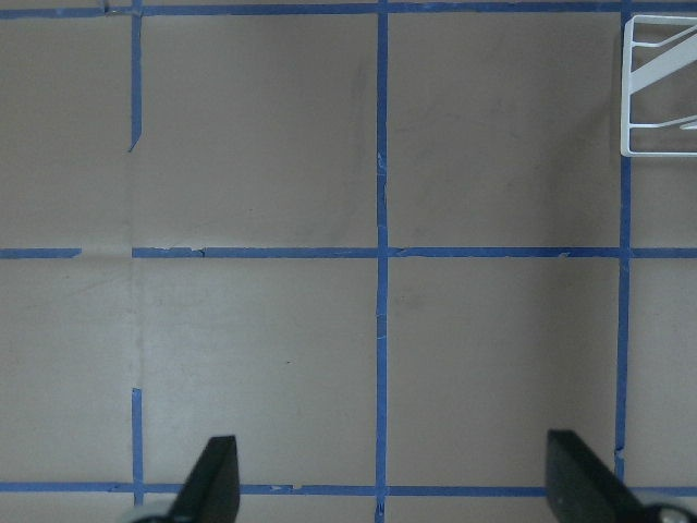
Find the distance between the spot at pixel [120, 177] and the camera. 501 millimetres
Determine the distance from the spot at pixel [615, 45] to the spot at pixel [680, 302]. 261 millimetres
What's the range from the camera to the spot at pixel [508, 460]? 504 millimetres
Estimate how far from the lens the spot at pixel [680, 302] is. 497 millimetres
